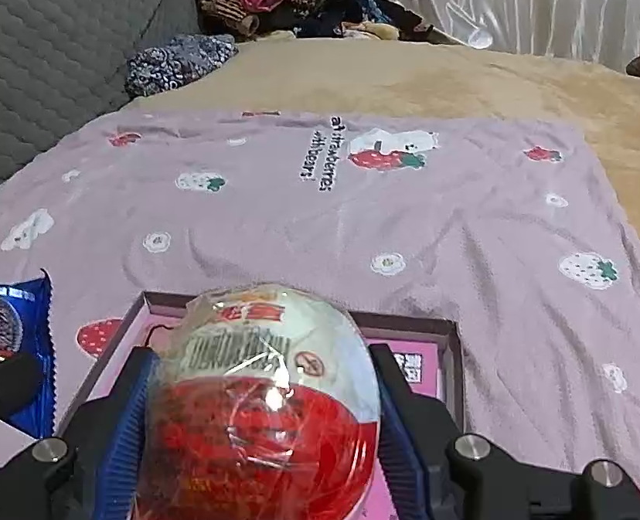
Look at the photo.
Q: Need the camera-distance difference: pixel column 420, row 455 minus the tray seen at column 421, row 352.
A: -34.2 centimetres
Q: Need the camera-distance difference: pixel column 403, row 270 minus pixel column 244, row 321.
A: 40.3 centimetres
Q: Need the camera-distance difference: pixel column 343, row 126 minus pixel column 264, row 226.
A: 24.1 centimetres
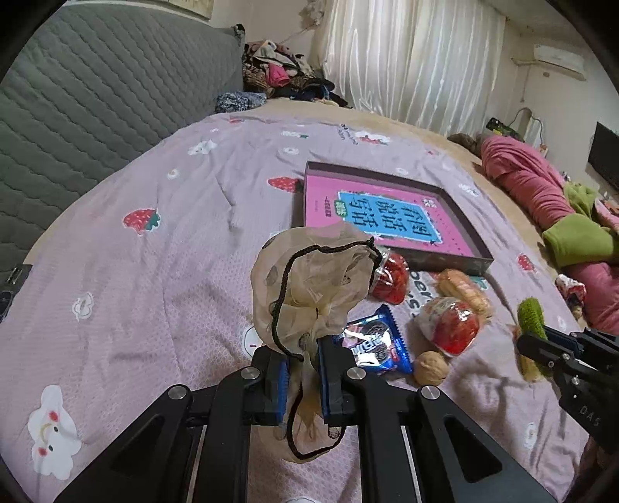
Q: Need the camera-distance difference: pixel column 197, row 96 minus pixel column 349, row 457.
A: 63.3 centimetres
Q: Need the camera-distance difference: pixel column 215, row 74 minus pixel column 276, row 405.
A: 79.0 centimetres
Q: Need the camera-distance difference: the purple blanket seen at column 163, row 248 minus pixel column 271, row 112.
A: -69.8 centimetres
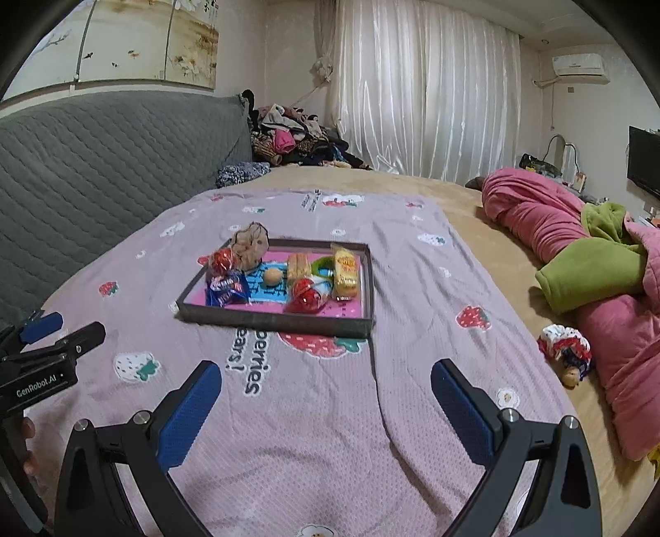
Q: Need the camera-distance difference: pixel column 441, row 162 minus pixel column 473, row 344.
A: 197.8 centimetres
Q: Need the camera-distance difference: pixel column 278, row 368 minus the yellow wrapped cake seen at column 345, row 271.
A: -11.2 centimetres
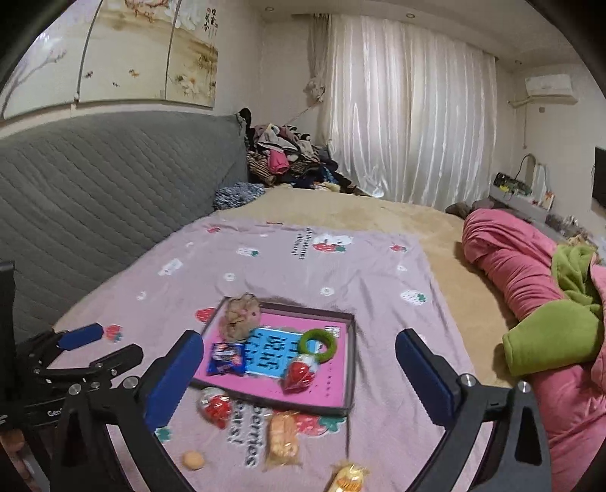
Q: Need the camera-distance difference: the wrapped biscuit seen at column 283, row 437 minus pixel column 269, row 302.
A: -26.2 centimetres
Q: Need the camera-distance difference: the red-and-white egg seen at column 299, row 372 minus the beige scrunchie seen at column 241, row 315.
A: -11.8 centimetres
